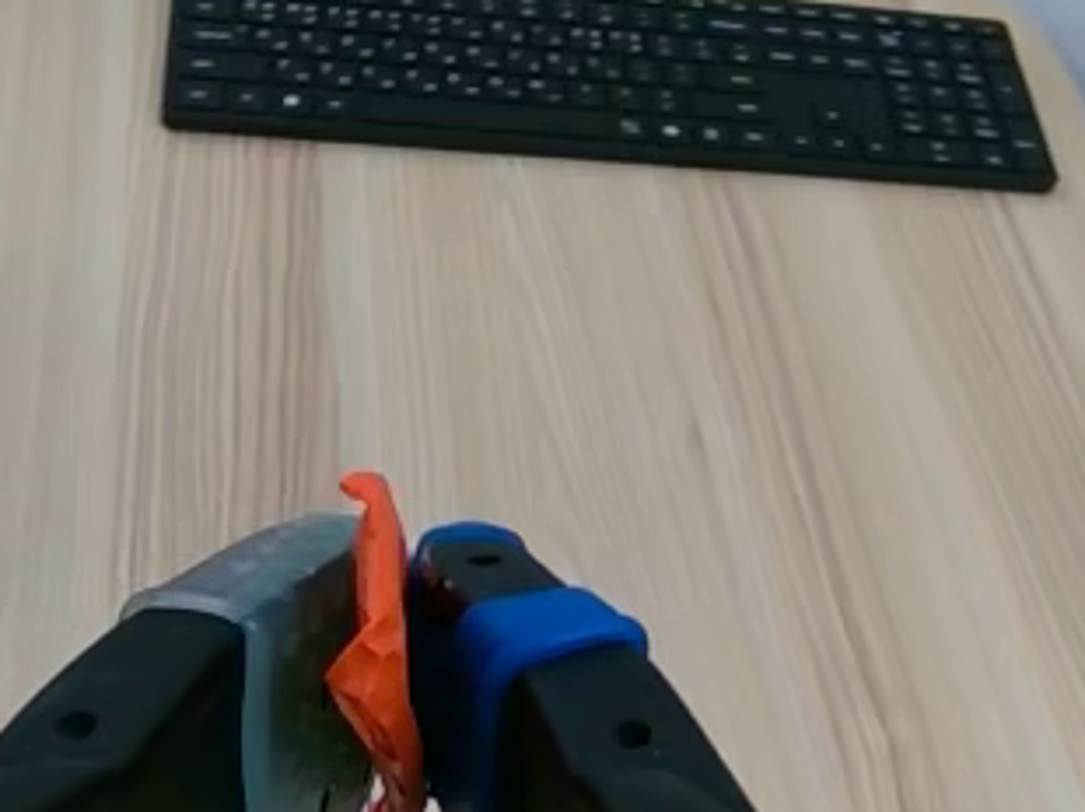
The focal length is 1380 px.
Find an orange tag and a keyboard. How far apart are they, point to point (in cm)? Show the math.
Orange tag: at (372, 687), depth ≈ 11.3 cm
Keyboard: at (285, 43), depth ≈ 61.6 cm
Difference in the image plane ≈ 25.6 cm
Depth difference = 61.6 - 11.3 = 50.3 cm
Straight-line distance = √(difference in the image plane² + depth difference²) = √(25.6² + 50.3²) = 56.4 cm
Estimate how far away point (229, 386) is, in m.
0.52
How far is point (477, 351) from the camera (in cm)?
54.4
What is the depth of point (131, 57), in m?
0.61
